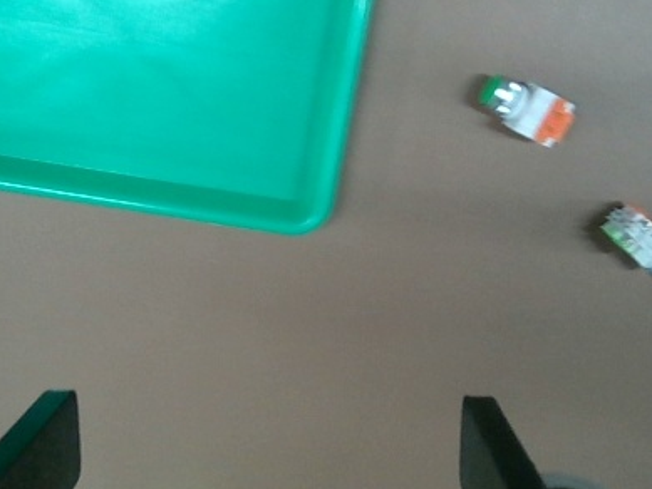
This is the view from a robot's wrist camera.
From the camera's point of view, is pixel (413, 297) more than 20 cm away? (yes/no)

Yes

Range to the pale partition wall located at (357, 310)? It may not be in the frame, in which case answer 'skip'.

skip

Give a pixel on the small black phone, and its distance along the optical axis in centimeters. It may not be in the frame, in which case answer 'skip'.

skip

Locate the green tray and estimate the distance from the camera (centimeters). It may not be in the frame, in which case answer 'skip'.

(106, 190), 49.1 cm

